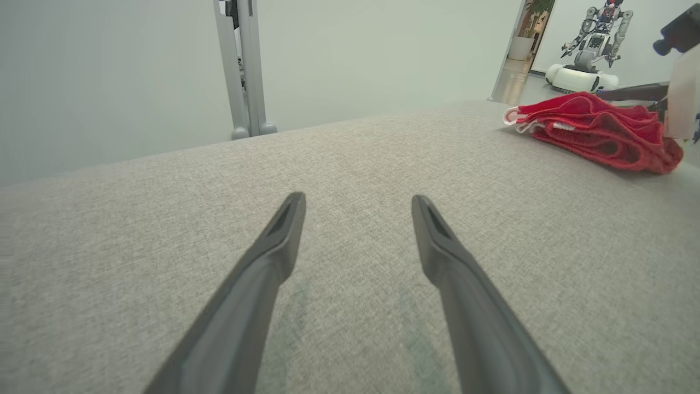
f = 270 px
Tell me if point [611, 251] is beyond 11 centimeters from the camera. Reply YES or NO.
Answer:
YES
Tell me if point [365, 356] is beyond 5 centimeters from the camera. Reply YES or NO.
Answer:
YES
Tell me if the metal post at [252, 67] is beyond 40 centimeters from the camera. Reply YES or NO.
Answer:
YES
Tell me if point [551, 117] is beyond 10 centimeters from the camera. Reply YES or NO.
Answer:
YES
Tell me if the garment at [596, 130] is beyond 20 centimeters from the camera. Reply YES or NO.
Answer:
YES
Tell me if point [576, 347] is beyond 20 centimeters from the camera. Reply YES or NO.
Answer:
NO
